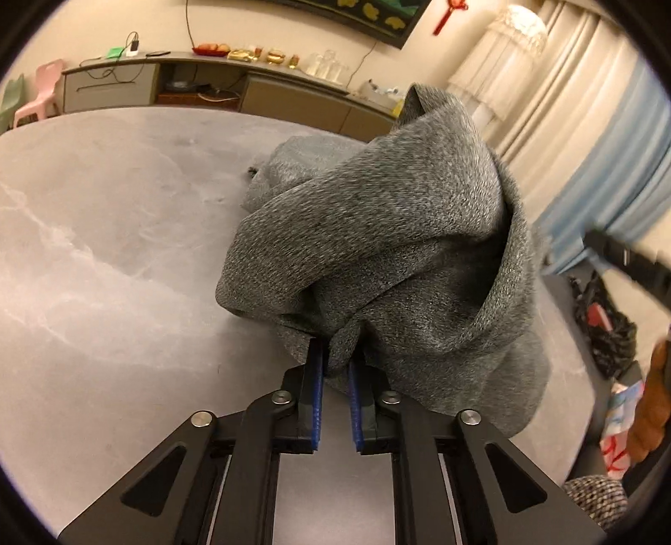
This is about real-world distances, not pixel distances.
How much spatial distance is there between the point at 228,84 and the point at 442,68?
1461mm

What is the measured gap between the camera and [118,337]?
0.11 metres

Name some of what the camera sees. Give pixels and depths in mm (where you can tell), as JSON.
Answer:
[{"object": "long low sideboard", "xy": [200, 90], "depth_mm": 1030}, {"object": "crumpled grey knit garment", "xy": [390, 261], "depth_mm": 85}, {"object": "grey marble table", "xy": [102, 261]}]

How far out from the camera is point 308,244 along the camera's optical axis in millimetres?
83

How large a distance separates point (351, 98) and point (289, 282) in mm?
1519

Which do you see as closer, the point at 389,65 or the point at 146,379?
the point at 146,379

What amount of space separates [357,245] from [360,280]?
16mm

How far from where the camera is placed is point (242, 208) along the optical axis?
0.22 metres

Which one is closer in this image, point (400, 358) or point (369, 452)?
point (369, 452)

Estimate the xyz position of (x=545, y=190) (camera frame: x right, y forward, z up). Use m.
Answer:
(1.369, 1.232, 0.549)

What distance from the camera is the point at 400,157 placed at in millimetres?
73

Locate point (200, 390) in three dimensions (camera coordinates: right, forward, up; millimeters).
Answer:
(-73, 118, -64)

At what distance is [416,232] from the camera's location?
75 mm

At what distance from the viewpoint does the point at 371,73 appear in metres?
1.35

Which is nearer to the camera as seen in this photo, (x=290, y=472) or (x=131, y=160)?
(x=290, y=472)

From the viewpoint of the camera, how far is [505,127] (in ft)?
4.39

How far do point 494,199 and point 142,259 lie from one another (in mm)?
205

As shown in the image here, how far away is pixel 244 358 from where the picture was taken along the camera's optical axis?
0.14m
